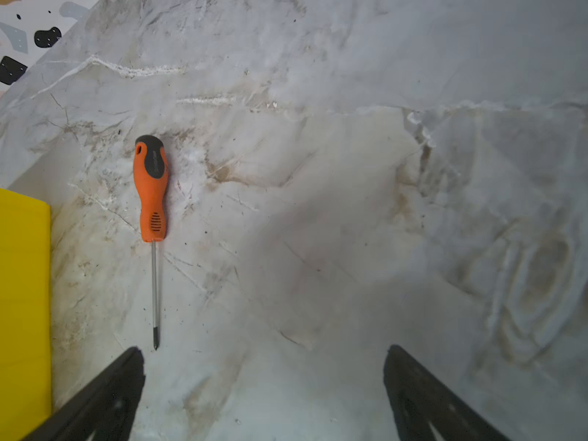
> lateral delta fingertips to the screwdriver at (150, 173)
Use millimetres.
87 left
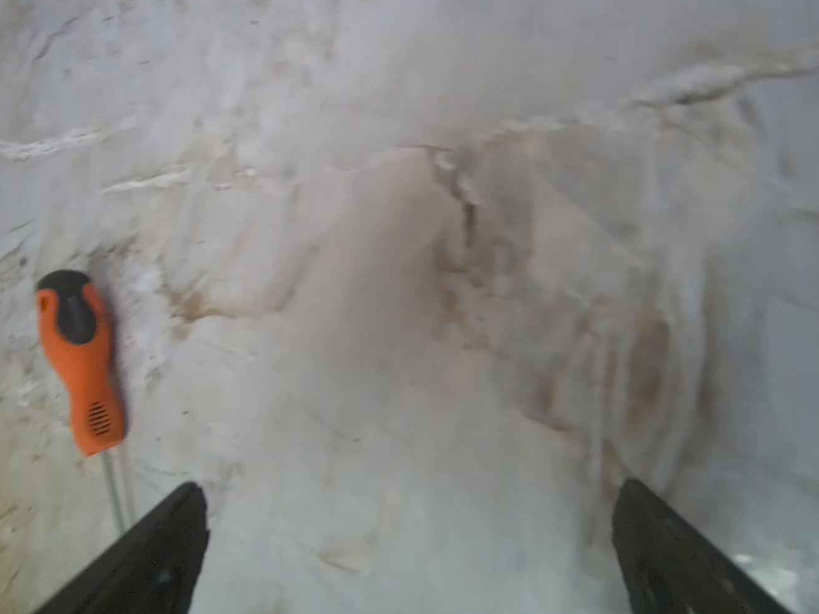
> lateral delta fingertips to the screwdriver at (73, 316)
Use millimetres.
155 left
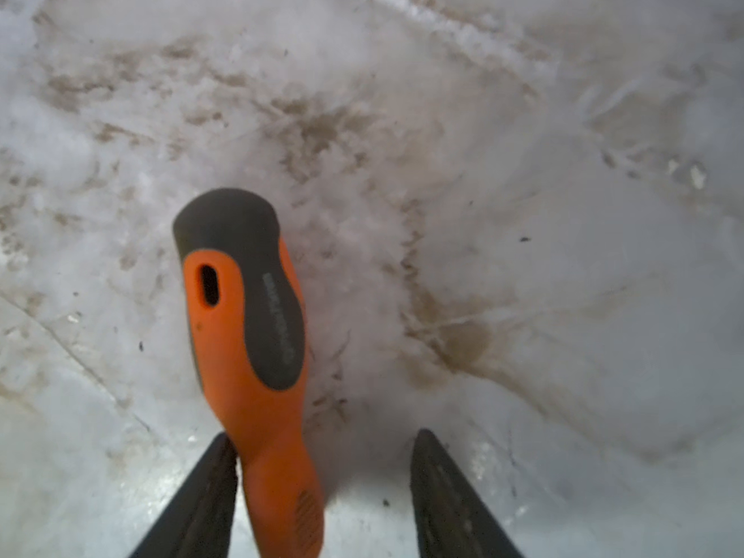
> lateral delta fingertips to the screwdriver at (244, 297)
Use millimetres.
15 left
